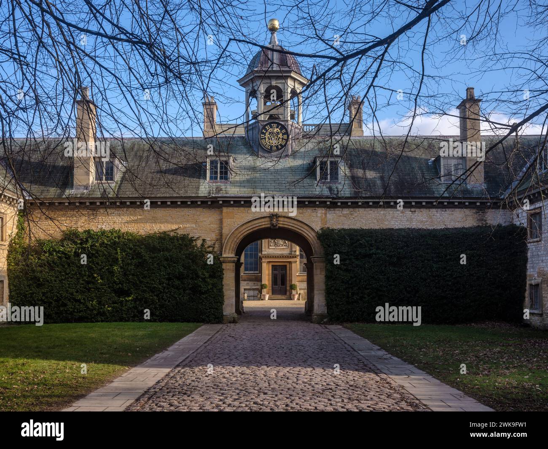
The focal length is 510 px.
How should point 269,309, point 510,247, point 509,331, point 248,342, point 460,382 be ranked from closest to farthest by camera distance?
1. point 460,382
2. point 248,342
3. point 509,331
4. point 510,247
5. point 269,309

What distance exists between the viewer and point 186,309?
22000mm

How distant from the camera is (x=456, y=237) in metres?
22.1

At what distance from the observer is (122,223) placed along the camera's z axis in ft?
75.9

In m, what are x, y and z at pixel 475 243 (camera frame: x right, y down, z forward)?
(8.63, 0.80, 22.05)

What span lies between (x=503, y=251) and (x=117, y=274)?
54.1 ft

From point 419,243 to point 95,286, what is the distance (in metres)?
14.0

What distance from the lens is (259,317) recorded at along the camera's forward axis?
26.0 metres

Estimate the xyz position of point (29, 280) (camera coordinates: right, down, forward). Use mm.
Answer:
(-10549, 2408, 22172)

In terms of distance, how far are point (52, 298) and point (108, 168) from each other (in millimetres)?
6937

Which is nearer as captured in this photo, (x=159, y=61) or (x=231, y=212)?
(x=159, y=61)

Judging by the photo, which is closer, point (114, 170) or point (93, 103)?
point (93, 103)

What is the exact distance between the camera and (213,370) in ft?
33.1

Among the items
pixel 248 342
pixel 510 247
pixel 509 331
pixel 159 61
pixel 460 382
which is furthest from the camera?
pixel 510 247

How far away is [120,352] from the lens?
12.5 metres

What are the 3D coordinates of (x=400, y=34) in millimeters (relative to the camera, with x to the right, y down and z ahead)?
(1376, -2070, 5605)

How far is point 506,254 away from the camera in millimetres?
21938

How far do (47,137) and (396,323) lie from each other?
59.2 ft

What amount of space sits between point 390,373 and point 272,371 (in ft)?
7.39

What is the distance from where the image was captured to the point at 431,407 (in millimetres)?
6879

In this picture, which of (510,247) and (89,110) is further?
(510,247)

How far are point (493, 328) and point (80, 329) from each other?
15.2 metres

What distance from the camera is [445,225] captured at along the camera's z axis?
2330cm
